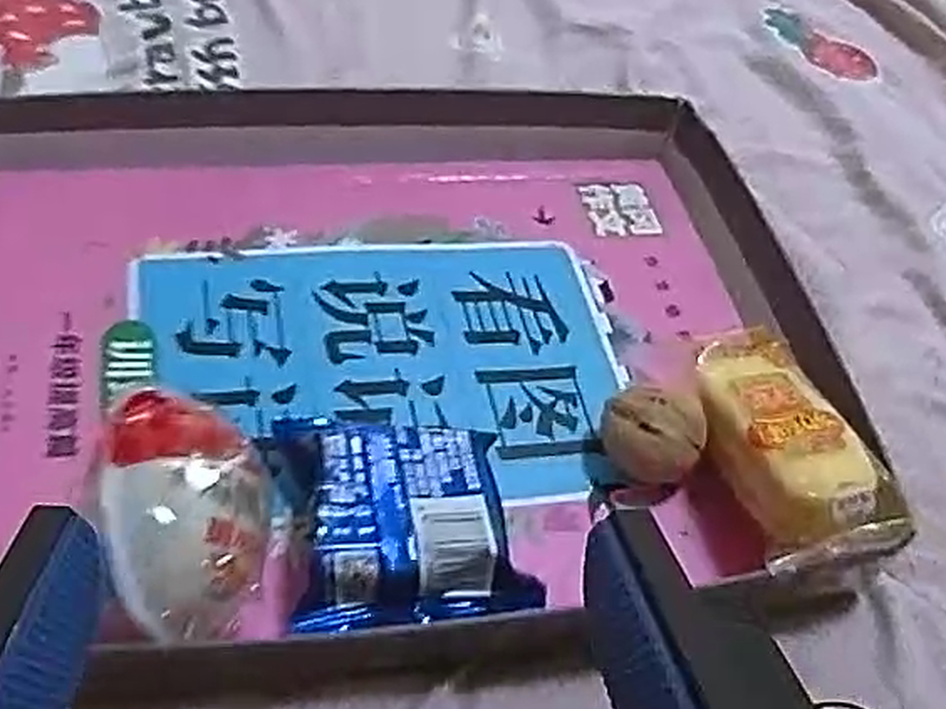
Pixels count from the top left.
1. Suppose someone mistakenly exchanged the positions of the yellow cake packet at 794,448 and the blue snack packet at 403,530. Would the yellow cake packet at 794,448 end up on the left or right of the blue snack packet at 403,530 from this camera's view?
left
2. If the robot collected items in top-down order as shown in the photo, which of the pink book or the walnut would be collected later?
the walnut
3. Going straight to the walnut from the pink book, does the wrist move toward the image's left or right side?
right
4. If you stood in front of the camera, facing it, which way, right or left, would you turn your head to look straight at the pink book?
right
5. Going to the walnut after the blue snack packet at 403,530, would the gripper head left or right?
right
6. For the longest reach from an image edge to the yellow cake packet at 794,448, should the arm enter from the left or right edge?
left
